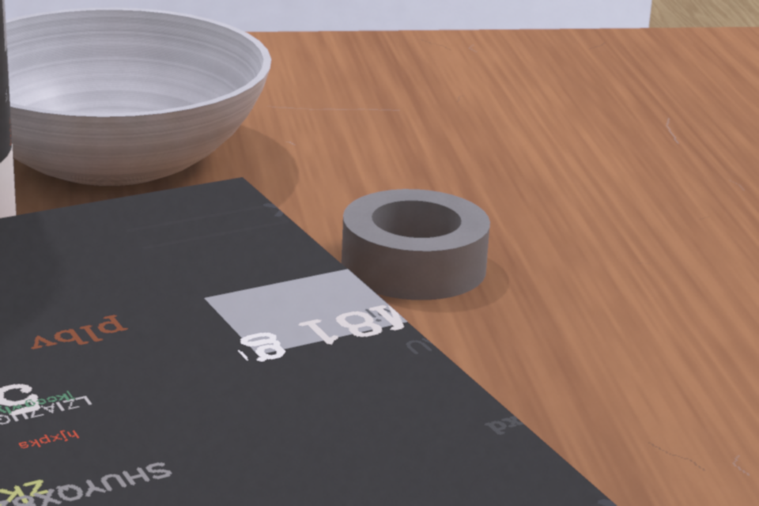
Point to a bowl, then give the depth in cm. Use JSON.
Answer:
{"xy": [126, 81], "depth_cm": 72.6}

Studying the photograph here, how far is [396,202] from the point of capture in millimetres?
618

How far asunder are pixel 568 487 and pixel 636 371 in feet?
0.419

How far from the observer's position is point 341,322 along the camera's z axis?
1.656 ft

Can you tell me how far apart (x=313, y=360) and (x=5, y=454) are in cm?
9.4

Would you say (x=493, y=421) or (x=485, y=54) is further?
(x=485, y=54)

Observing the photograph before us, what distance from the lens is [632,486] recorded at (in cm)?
49.1

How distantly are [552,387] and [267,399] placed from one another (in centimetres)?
11.5

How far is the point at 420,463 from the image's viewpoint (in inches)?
17.22

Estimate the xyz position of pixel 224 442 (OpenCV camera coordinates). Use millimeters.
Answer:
(-40, 49, 442)

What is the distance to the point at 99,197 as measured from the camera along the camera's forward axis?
656mm

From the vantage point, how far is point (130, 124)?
62.0 centimetres

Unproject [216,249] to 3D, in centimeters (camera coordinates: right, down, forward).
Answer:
(-5.2, -0.1, 54.5)

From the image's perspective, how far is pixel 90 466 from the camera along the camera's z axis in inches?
16.91

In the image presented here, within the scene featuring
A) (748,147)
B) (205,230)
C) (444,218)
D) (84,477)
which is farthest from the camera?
(748,147)

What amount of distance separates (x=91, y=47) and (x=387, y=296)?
0.210m

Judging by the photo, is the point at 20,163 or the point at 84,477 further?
the point at 20,163

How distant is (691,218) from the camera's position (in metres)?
0.663
